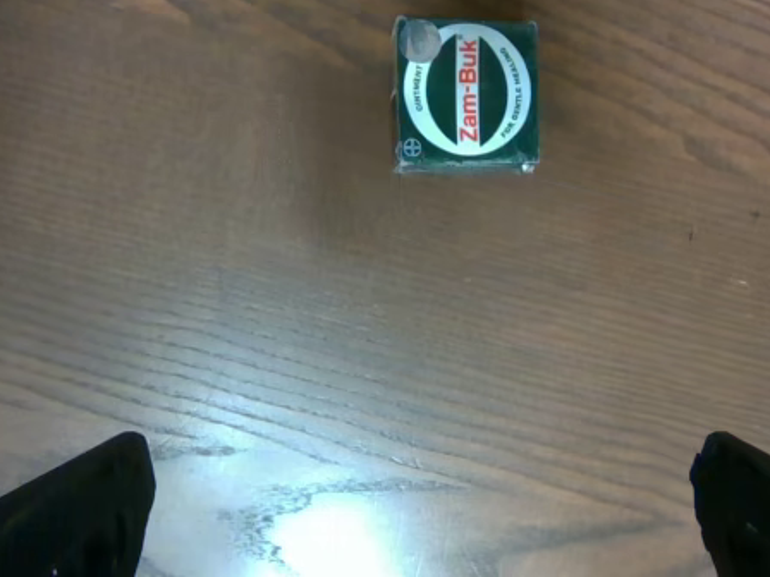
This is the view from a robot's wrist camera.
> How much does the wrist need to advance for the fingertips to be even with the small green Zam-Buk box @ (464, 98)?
Projected onto the approach axis, the distance from the fingertips to the small green Zam-Buk box @ (464, 98) comes to 0.176 metres.
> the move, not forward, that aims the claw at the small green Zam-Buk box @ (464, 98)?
The lateral and vertical move bringing the gripper in line with the small green Zam-Buk box @ (464, 98) is 0.019 metres to the right and 0.033 metres up.
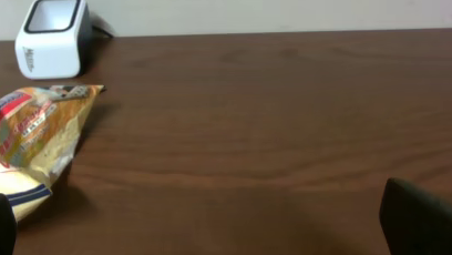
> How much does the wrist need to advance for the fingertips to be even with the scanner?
Projected onto the approach axis, the distance from the fingertips to the scanner comes to 0.402 metres.
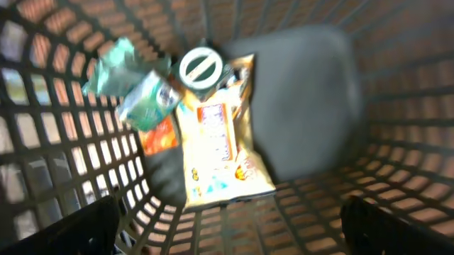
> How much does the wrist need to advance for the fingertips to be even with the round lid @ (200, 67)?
Projected onto the approach axis, the distance from the fingertips to the round lid @ (200, 67) comes to 0.251 metres.
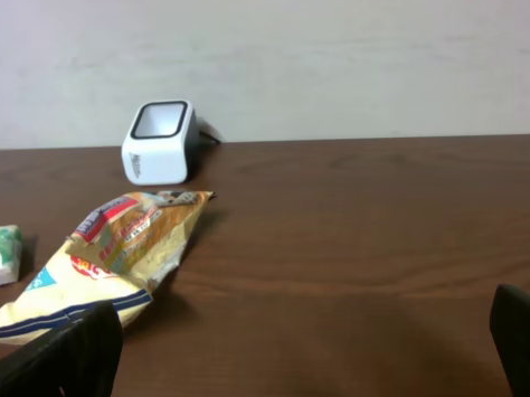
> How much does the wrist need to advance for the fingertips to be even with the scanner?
Projected onto the approach axis, the distance from the fingertips to the scanner comes to 0.399 metres.
